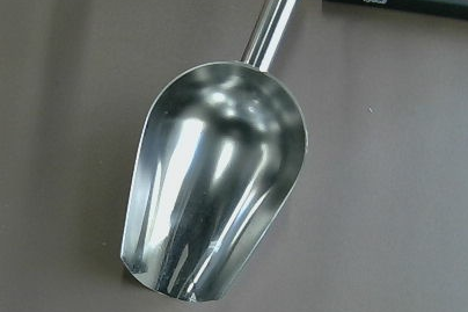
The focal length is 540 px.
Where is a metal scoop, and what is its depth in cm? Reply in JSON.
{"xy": [224, 143], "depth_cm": 33.8}
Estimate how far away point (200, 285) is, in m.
0.332
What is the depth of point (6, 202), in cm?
35.5
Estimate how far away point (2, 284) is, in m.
0.348
